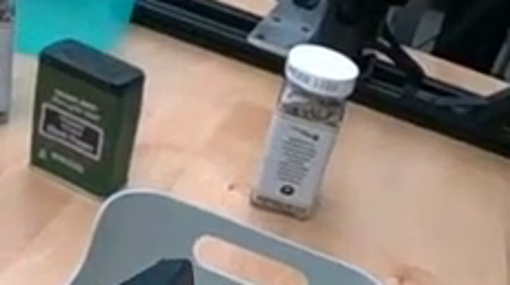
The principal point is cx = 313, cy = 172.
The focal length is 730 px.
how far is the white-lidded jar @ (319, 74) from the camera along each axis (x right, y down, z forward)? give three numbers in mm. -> (4, -58, 434)
